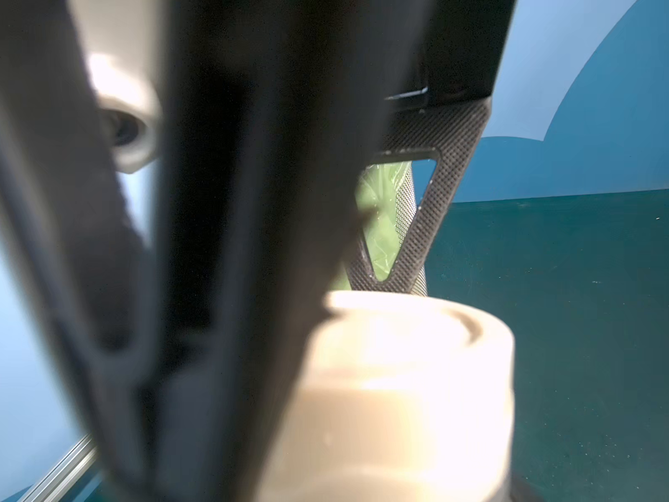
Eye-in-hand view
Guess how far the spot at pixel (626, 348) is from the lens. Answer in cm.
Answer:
31.2 cm
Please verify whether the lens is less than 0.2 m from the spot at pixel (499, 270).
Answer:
No
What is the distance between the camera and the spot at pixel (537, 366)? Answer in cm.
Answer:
32.7 cm
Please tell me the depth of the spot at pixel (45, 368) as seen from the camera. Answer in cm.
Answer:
36.0 cm
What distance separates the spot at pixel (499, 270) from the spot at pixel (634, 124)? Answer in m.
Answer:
0.283 m
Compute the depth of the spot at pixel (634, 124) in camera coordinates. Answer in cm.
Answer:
45.5 cm
